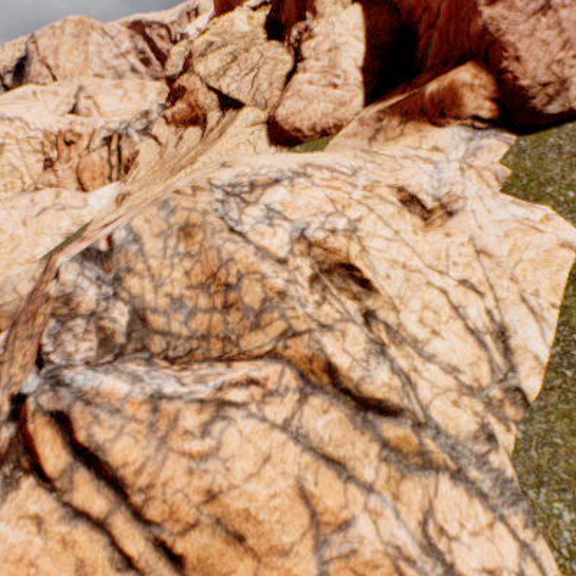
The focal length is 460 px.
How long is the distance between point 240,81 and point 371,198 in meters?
5.80

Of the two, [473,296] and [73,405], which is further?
[473,296]

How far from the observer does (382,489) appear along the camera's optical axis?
126 inches

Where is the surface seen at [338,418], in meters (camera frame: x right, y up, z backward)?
(0.33, -0.91, -3.28)

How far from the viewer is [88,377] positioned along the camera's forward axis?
3.13 meters

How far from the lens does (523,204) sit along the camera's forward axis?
205 inches

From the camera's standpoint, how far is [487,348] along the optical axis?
169 inches

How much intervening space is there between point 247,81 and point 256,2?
3.67 m

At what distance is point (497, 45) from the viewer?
230 inches

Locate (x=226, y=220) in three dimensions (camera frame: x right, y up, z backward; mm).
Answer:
(-516, 552, -3678)

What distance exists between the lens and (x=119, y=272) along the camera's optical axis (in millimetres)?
3696

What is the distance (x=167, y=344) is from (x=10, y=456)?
136 centimetres

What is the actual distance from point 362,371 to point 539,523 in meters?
1.81

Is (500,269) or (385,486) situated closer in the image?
(385,486)

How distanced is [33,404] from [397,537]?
103 inches

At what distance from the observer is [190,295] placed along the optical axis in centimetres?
354

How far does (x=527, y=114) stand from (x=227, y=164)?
374 centimetres

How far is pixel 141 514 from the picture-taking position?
300 centimetres

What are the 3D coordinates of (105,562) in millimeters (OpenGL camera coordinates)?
(-1227, -1827, -2961)

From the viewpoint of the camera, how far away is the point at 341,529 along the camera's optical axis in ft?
9.90

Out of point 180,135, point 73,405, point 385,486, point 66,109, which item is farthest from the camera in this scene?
point 66,109

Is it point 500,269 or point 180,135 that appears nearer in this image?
point 500,269

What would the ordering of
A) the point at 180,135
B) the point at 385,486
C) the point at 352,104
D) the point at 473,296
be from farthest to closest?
the point at 180,135
the point at 352,104
the point at 473,296
the point at 385,486
